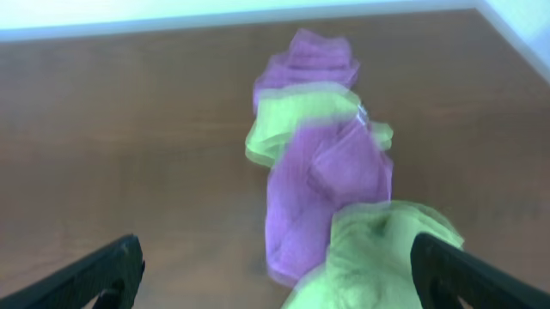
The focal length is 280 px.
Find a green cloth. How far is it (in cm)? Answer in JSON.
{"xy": [362, 280], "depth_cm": 29.6}
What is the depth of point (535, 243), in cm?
35.5
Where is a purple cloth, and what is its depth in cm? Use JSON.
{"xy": [331, 172], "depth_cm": 34.0}
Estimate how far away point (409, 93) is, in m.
0.51
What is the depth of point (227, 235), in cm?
37.6
